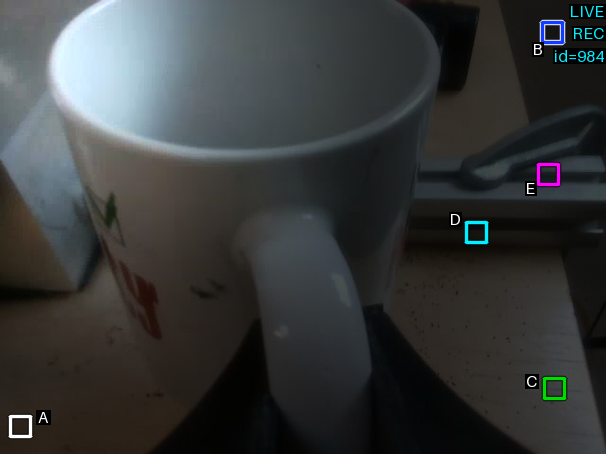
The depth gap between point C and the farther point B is 765 millimeters.
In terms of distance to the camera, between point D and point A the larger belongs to point D.
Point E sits 265 millimeters from the camera.
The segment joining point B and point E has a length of 853 millimeters.
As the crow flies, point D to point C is 77 millimeters.
